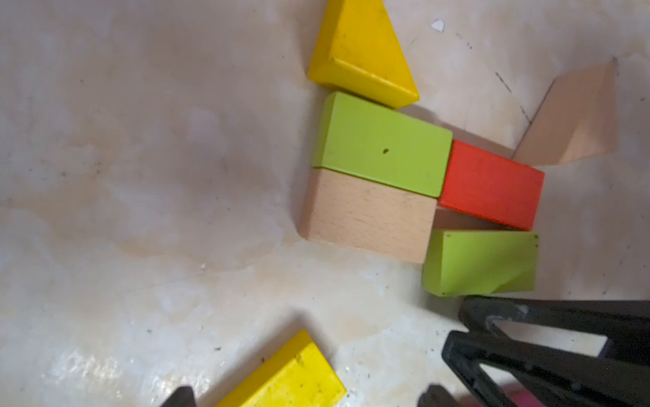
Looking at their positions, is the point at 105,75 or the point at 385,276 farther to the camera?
the point at 385,276

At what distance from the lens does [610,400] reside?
0.119 metres

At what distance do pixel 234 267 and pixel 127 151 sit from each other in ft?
0.200

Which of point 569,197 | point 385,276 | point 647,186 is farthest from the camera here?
point 647,186

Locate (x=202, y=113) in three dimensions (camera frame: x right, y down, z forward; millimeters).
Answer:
(-51, -34, 140)

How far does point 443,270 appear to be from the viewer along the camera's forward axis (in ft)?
0.549

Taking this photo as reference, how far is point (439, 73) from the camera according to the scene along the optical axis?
0.177m

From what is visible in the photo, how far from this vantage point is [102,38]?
126 mm

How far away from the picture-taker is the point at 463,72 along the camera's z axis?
7.18 inches

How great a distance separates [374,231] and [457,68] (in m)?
0.092

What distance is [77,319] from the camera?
129 millimetres

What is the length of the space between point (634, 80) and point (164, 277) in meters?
0.289

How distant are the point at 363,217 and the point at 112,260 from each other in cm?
10.3

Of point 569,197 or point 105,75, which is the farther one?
point 569,197

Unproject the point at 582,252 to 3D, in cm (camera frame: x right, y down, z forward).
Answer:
(15.6, 2.8, 22.0)

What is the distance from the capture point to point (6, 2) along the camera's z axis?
0.116 m

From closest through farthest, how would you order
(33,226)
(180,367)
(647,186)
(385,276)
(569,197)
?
(33,226) → (180,367) → (385,276) → (569,197) → (647,186)

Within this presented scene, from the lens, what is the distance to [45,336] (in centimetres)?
12.5

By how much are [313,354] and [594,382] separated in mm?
99

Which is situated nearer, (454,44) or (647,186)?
(454,44)

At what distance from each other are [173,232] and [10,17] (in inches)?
3.52

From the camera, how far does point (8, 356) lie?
0.121 meters

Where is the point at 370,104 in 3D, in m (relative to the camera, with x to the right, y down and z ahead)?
(0.019, -0.039, 0.149)
